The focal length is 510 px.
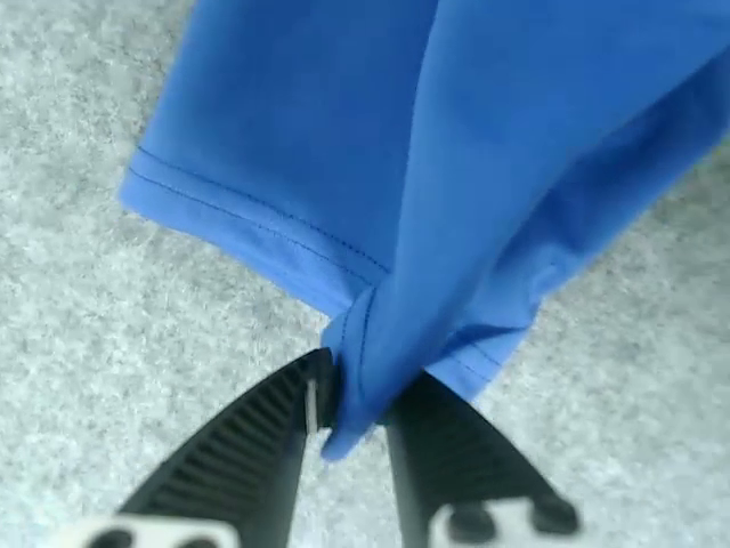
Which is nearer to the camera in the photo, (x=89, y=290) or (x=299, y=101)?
(x=299, y=101)

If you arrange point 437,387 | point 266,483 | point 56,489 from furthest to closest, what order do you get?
point 56,489, point 437,387, point 266,483

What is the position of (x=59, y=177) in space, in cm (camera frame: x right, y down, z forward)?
(-10.1, -3.3, 17.3)

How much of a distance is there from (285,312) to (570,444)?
117mm

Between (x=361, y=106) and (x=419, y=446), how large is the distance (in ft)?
0.329

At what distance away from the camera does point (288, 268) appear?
17.1 cm

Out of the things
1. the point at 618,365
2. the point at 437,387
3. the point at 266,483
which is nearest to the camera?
the point at 266,483

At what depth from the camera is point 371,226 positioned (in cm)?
16.4

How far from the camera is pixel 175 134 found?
0.161 m

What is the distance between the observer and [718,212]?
16.0 centimetres

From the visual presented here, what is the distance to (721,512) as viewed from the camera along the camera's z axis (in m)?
0.196

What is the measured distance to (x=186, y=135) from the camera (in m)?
0.160

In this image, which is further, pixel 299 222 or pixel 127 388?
pixel 127 388

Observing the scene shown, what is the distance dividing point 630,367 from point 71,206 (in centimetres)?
20.0

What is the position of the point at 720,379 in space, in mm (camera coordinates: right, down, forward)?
(124, 36, 179)

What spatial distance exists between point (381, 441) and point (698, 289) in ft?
0.403

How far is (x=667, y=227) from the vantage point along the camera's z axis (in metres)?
0.163

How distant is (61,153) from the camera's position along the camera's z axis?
0.170m

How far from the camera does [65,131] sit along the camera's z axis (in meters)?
0.167

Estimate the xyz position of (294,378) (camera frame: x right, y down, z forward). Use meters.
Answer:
(-0.016, 0.024, 0.118)

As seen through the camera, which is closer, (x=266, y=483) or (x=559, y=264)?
(x=266, y=483)

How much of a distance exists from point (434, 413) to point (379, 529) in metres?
0.134

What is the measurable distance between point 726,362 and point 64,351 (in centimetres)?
24.0
